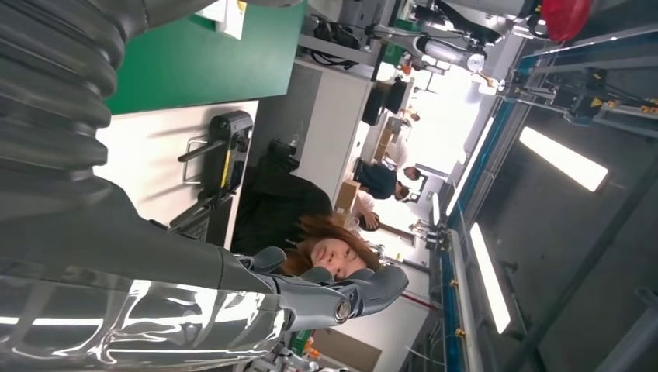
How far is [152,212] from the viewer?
58.6 centimetres

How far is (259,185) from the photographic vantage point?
4.250ft

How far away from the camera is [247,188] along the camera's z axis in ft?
4.24
